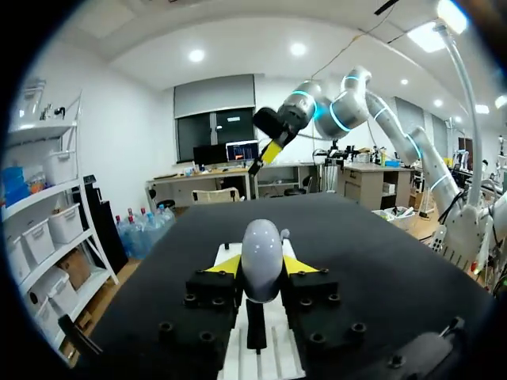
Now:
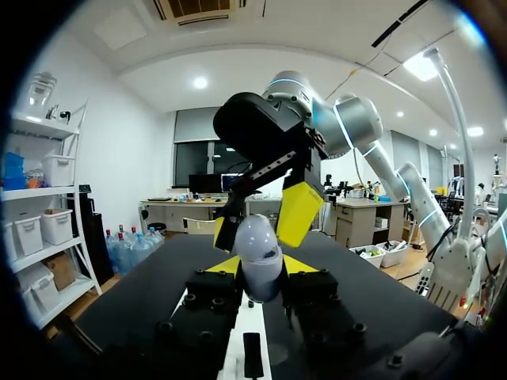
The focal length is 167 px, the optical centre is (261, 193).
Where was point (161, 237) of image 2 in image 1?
[171, 214]
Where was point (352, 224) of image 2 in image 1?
[360, 188]
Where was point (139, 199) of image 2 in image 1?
[144, 179]
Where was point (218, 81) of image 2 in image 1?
[215, 52]
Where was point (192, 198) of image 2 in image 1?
[198, 170]
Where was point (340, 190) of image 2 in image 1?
[347, 154]
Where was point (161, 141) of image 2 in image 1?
[161, 119]
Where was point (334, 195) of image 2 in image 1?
[341, 159]
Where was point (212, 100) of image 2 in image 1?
[211, 71]
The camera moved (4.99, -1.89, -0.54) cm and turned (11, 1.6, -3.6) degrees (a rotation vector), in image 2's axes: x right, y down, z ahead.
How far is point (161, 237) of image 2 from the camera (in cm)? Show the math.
In image 1: (171, 214)
Lens distortion: too large to triangulate
Depth by eye ≈ 158.7 cm
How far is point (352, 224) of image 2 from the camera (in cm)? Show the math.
In image 1: (360, 188)
Lens distortion: too large to triangulate
Depth by eye ≈ 162.6 cm
